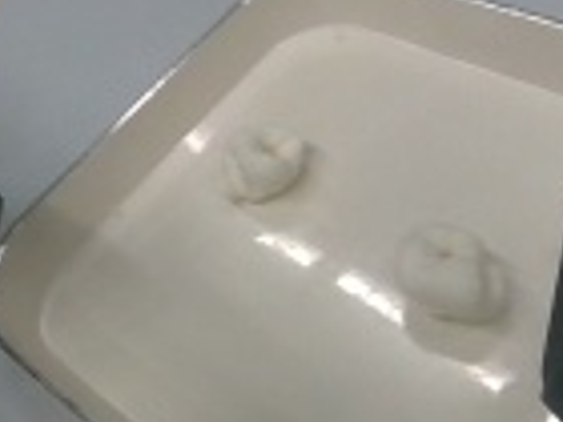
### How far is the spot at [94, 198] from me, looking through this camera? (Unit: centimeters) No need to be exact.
24cm

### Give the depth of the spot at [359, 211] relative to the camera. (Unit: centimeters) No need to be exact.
23cm

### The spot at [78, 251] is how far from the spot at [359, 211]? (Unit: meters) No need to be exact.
0.08m

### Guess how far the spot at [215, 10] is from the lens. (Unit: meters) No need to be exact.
0.30m

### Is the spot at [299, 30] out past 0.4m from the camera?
no

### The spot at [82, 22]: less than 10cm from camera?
no

